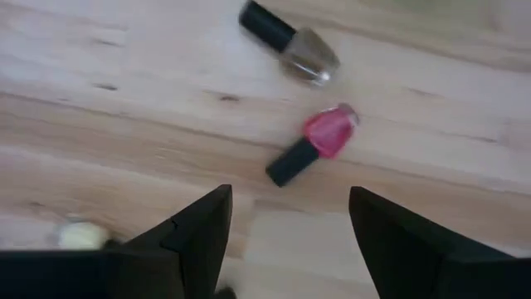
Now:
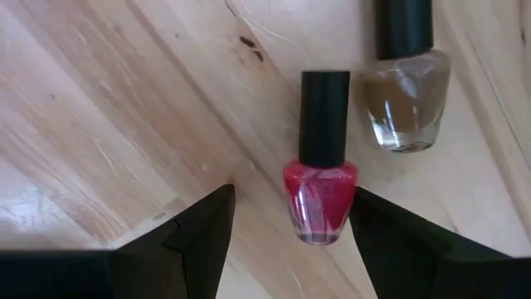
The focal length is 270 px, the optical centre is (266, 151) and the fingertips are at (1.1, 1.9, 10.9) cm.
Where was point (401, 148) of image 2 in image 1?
[330, 78]
